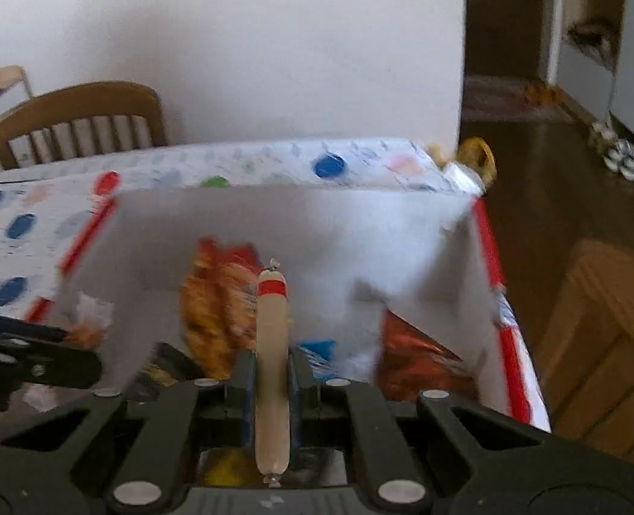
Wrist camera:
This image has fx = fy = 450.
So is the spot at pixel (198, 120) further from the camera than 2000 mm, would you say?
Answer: no
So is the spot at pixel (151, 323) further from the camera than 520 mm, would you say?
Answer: no
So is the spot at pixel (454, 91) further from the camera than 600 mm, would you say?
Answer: yes
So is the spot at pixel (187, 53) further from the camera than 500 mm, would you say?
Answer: yes
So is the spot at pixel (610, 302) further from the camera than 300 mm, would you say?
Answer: yes
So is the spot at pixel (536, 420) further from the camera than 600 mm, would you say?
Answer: no
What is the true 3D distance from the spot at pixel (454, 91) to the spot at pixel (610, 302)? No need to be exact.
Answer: 968 mm
